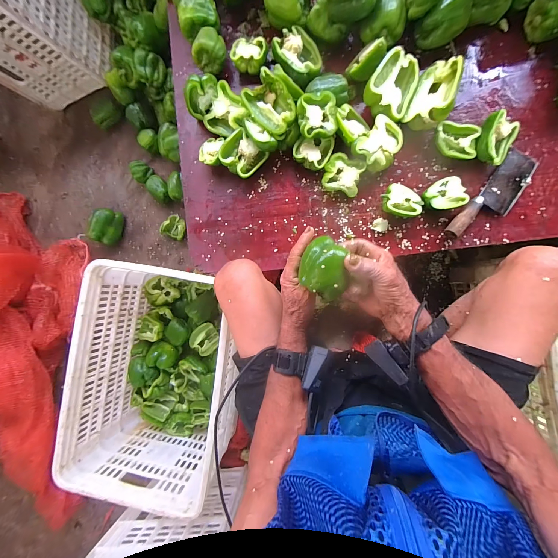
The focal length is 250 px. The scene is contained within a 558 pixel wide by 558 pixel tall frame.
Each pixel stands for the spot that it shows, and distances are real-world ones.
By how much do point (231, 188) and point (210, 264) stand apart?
176 millimetres

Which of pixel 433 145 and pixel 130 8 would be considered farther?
pixel 130 8

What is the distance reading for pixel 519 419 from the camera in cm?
31.8

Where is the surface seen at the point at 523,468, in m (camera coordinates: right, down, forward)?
(0.286, 0.222, 0.296)

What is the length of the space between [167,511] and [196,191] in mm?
711

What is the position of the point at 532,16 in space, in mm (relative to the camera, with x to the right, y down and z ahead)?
(494, -511, 493)

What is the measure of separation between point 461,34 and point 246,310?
0.72 m

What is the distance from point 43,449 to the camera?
945 millimetres

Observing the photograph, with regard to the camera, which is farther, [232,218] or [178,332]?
[178,332]

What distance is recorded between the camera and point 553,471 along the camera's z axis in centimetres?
28.4

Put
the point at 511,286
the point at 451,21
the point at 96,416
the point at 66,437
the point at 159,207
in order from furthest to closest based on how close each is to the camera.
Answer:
the point at 159,207 > the point at 96,416 > the point at 66,437 > the point at 451,21 > the point at 511,286

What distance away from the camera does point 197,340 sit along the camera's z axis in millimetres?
791

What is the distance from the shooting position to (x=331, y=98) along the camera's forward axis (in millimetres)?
478

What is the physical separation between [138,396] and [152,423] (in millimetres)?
99

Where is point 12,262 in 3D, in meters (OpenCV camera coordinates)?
(-1.083, -0.066, 1.028)

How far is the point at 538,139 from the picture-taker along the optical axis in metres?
0.52

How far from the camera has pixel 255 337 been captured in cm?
44.5

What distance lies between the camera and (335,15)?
0.48 m

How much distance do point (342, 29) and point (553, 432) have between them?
35.28 inches

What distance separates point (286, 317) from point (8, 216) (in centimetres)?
172.7

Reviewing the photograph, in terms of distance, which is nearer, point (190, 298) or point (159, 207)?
point (190, 298)

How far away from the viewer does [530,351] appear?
38.9cm

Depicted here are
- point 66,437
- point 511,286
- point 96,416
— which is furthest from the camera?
point 96,416
